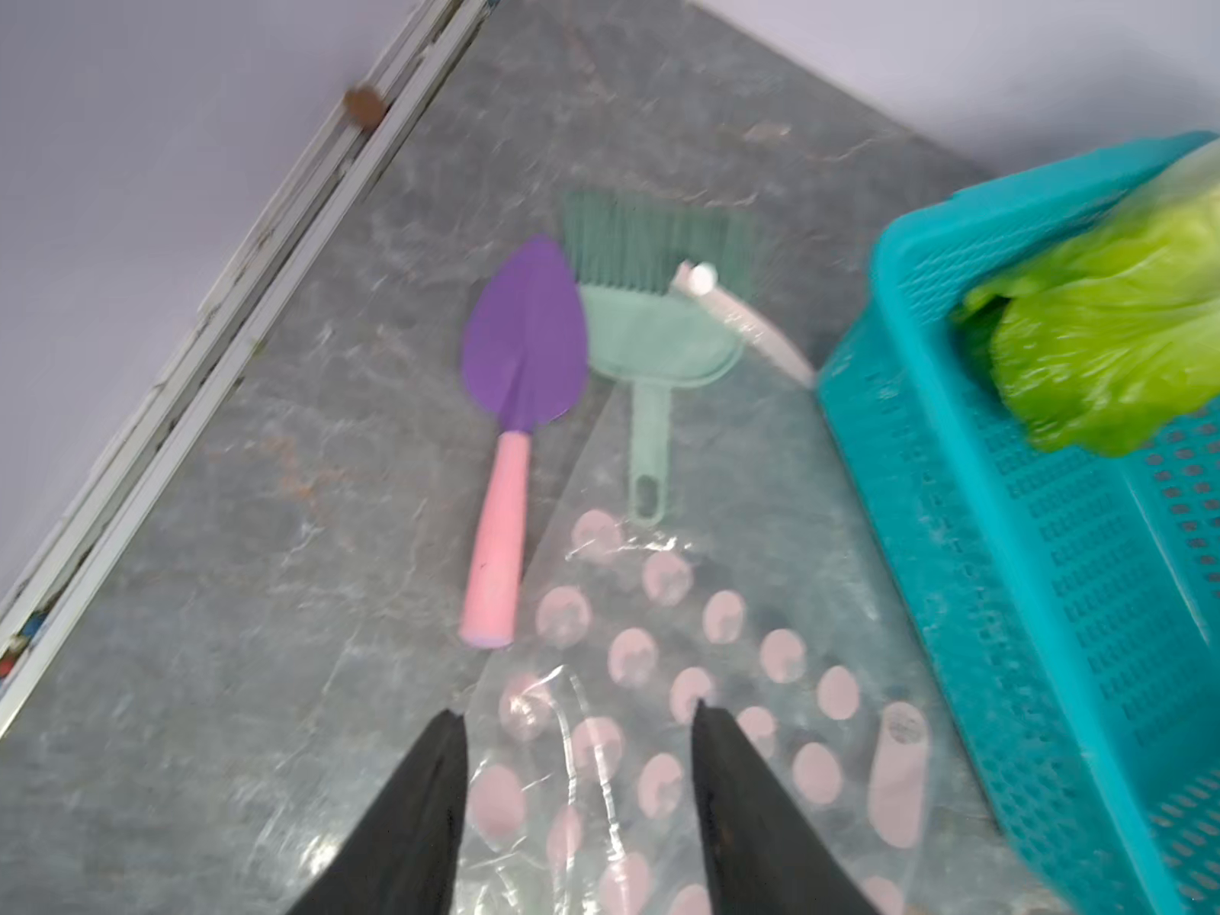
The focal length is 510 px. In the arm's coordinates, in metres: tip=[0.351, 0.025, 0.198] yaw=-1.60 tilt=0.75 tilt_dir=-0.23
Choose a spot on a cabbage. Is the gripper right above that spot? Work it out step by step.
Cabbage: pixel (1139, 319)
Going straight down, the gripper lands at: (507, 648)
Offset right in the picture ≈ 0.306 m
Offset up in the picture ≈ 0.149 m
Picture right, in the arm's axes = (cos(yaw), sin(yaw)) = (cos(-1.60), sin(-1.60)) = (-0.029, -1.000)
Picture up, in the arm's axes = (-sin(yaw), cos(yaw)) = (1.000, -0.029)
Move = offset right · picture right + offset up · picture up = 0.306 · (-0.029, -1.000) + 0.149 · (1.000, -0.029) = (0.140, -0.310) m
New position = tip + move = (0.351, 0.025) + (0.140, -0.310) = (0.491, -0.285) m
Length of the move = √(0.140² + (-0.310)²) = 0.340 m
Lined up (within 0.02 m)? 0.340 ≥ 0.02, so no
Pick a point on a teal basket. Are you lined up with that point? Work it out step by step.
Teal basket: pixel (1099, 582)
Going straight down, the gripper lands at: (507, 648)
Offset right in the picture ≈ 0.374 m
Offset up in the picture ≈ 0.030 m
Picture right, in the arm's axes = (cos(yaw), sin(yaw)) = (cos(-1.60), sin(-1.60)) = (-0.029, -1.000)
Picture up, in the arm's axes = (-sin(yaw), cos(yaw)) = (1.000, -0.029)
Move = offset right · picture right + offset up · picture up = 0.374 · (-0.029, -1.000) + 0.030 · (1.000, -0.029) = (0.019, -0.375) m
New position = tip + move = (0.351, 0.025) + (0.019, -0.375) = (0.370, -0.350) m
Length of the move = √(0.019² + (-0.375)²) = 0.375 m
Lined up (within 0.02 m)? 0.375 ≥ 0.02, so no
